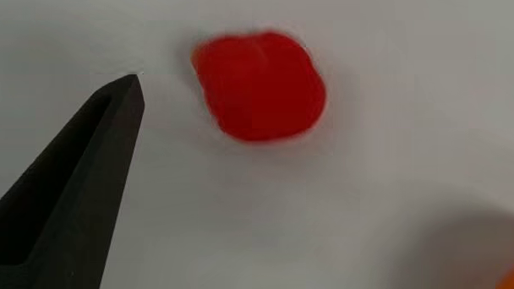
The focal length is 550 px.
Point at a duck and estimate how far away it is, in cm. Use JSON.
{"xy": [259, 85], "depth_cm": 21.0}
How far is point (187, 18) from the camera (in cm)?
24.8
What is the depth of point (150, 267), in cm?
23.1
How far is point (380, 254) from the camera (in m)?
0.221
